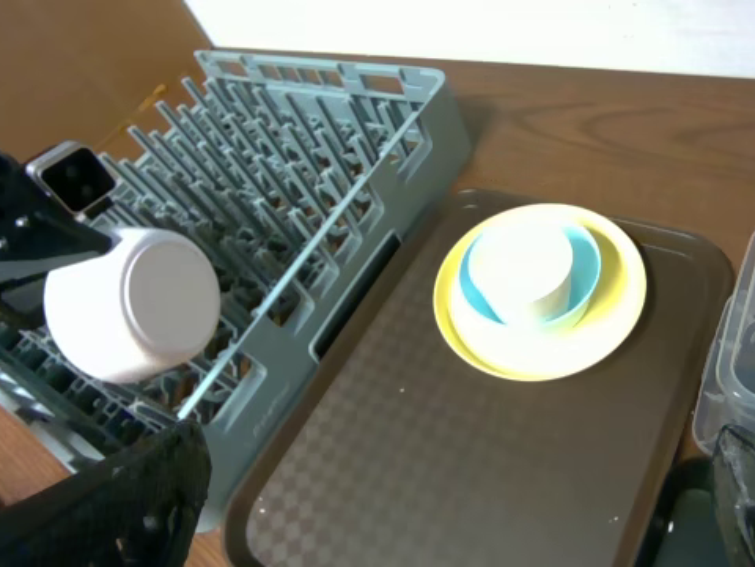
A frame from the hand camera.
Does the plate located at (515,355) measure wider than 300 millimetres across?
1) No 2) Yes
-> 1)
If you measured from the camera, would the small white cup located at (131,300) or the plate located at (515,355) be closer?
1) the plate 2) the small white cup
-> 2)
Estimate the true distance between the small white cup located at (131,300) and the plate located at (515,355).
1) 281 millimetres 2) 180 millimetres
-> 1)
